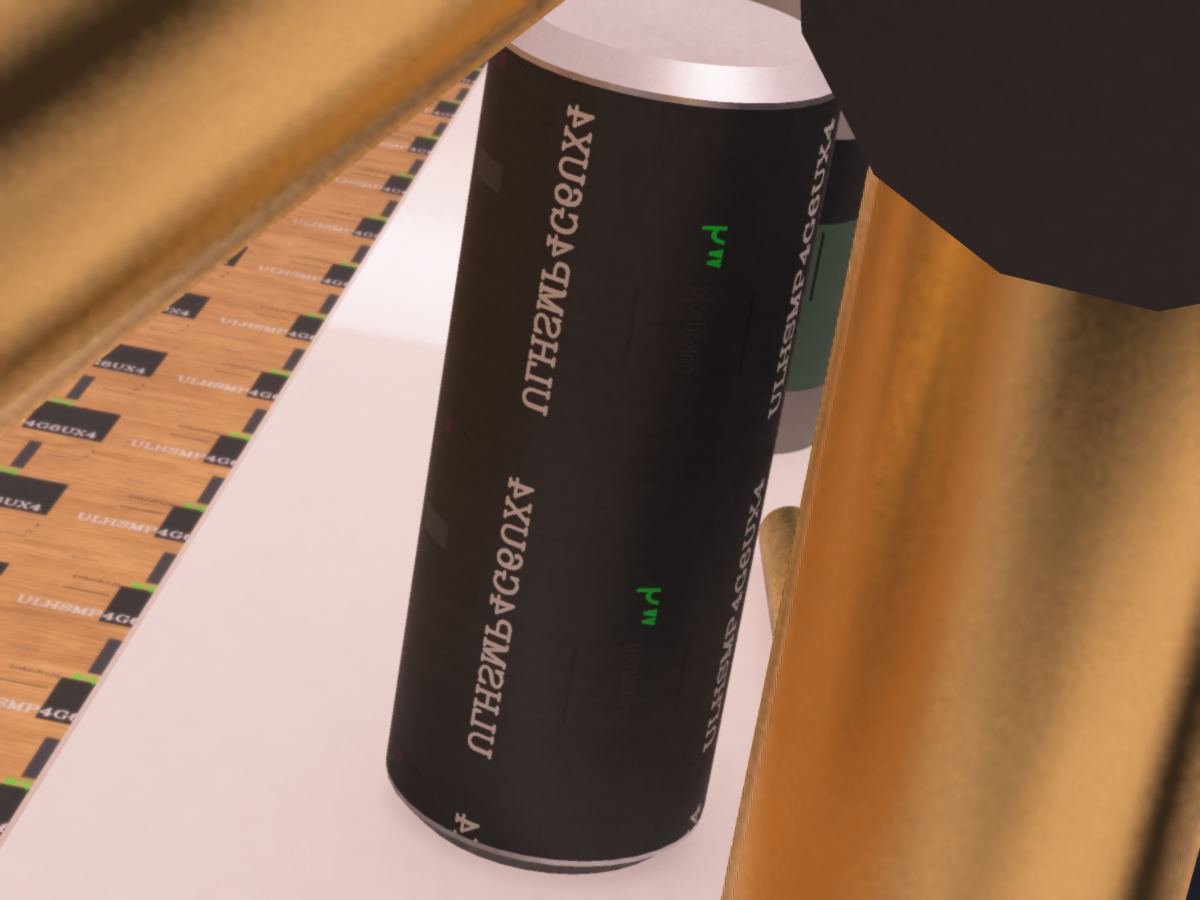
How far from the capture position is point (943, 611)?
0.804ft

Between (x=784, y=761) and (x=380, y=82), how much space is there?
0.300 ft

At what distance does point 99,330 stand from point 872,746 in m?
0.084

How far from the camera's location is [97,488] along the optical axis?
2.738 m

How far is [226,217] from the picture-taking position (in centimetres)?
19.9

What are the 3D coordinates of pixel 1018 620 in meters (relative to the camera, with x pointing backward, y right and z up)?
(-0.243, 0.035, -0.014)

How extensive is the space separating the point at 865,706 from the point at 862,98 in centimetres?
5.8

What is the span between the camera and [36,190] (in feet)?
0.624

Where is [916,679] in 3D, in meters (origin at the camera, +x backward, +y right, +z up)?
(-0.248, 0.027, -0.019)

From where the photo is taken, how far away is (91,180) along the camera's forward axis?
0.626 ft

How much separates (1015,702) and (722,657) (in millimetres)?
216

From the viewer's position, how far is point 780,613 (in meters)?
0.269

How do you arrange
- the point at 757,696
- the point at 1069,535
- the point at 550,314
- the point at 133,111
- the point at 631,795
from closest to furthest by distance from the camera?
the point at 133,111 < the point at 1069,535 < the point at 550,314 < the point at 631,795 < the point at 757,696

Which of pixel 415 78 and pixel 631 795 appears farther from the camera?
pixel 631 795

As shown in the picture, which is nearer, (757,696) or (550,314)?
(550,314)

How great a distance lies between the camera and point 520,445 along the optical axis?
43.6cm

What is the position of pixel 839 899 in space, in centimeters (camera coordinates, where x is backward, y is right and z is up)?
(-25.9, 2.1, -4.0)

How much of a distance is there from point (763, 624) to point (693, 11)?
0.157 metres

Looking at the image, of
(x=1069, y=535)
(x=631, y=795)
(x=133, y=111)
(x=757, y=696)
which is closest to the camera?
(x=133, y=111)

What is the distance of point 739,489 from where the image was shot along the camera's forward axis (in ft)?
1.461

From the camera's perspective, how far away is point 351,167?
3728mm

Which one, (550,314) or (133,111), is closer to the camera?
(133,111)

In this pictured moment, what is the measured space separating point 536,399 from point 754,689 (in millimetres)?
121
